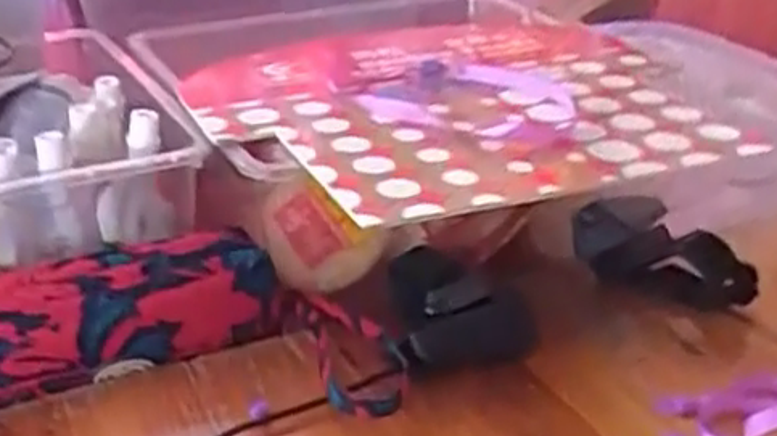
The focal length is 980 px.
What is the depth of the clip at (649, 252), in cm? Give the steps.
Edge pixels: (571, 222), (758, 277)
Physical span ≈ 11.0 cm
Span in the image = sqrt((758 - 571)^2 + (277 - 222)^2) = 195 px
Distance = focal length * physical span / span in the image = 980 * 11.0 / 195 = 55.3 cm
